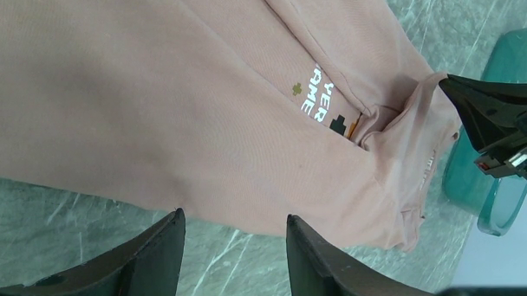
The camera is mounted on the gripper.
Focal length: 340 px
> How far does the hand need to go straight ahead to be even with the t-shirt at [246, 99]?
About 12.6 centimeters along the axis.
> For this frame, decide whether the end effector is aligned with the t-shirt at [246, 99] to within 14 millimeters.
No
